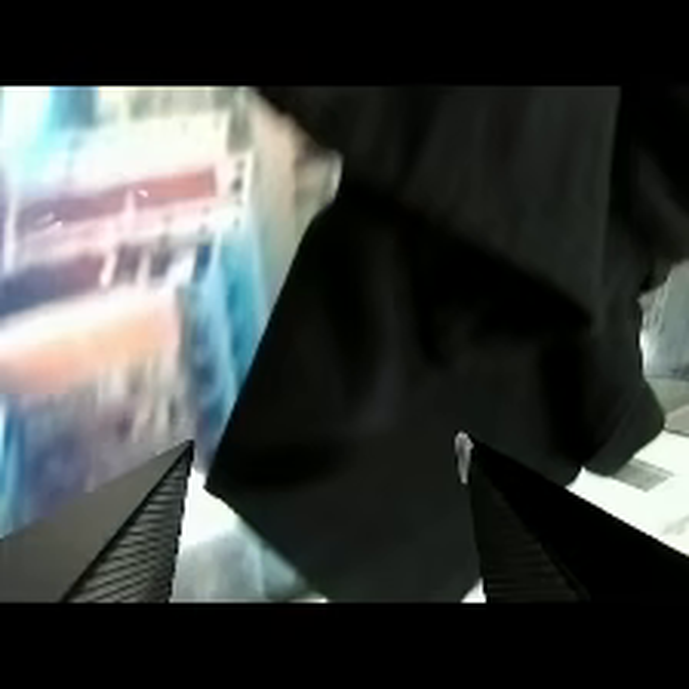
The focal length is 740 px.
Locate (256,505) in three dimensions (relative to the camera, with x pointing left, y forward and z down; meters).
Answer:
(0.019, 0.220, 0.045)

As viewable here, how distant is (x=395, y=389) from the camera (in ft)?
0.760

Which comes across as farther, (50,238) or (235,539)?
(235,539)

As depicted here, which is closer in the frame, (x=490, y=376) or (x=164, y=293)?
(x=164, y=293)

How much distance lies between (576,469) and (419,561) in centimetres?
8.5

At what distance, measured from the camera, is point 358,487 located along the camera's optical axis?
24.3cm

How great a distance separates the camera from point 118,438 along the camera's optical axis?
18.3cm

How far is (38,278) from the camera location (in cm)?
15.5

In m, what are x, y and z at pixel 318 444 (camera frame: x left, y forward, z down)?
(0.001, 0.224, 0.027)

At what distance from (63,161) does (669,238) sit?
0.227 meters

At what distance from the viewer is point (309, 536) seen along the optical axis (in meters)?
0.240

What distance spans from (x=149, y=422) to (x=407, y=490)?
0.107 m

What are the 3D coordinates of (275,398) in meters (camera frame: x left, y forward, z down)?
(0.013, 0.206, 0.012)

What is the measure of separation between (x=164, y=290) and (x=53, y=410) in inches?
1.47

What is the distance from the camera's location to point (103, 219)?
0.158 metres

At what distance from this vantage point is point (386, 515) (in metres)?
0.257

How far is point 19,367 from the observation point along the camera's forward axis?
16.1 centimetres

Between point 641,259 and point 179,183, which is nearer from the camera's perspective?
point 179,183

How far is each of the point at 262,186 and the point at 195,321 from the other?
0.120 feet

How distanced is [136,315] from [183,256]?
0.017 metres

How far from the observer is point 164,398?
0.186m
